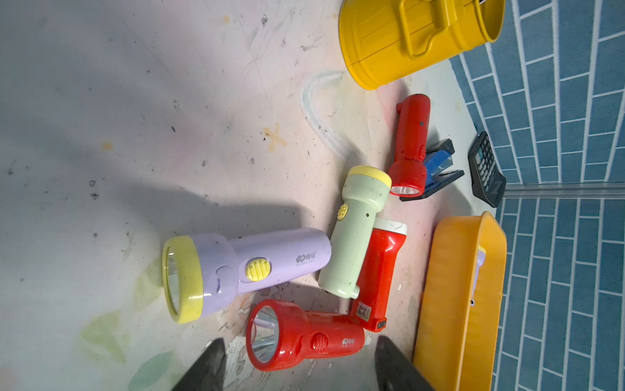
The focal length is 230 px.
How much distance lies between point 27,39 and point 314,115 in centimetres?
18.3

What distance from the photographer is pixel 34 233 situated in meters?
0.102

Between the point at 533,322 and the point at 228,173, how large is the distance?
91.9 centimetres

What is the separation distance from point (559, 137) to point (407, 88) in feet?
1.575

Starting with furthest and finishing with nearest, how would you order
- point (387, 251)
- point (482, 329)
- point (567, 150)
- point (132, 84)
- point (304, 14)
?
1. point (567, 150)
2. point (482, 329)
3. point (387, 251)
4. point (304, 14)
5. point (132, 84)

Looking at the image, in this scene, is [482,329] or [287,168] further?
[482,329]

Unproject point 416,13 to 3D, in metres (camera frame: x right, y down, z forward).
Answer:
(0.083, -0.136, 0.199)

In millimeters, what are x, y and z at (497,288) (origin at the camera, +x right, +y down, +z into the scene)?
(395, 187, 504)

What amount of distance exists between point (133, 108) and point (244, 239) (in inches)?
3.81

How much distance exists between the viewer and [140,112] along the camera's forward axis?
0.439 feet

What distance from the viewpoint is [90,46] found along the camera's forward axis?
0.118 metres

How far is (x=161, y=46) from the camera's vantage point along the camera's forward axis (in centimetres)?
14.0

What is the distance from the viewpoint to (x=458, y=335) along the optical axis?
334 mm

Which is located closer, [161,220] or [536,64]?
[161,220]

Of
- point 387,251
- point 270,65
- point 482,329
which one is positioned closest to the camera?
point 270,65

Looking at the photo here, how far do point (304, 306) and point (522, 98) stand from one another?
0.605m

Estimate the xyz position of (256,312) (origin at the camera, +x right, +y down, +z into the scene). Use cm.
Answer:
(-4.5, 8.7, 17.6)

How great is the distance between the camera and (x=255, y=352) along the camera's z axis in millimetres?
163

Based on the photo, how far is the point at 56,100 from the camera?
109 mm

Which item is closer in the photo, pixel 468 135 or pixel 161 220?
pixel 161 220

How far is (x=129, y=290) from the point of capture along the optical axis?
0.129 m

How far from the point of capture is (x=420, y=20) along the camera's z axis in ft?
0.656

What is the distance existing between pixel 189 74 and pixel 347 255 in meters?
0.183
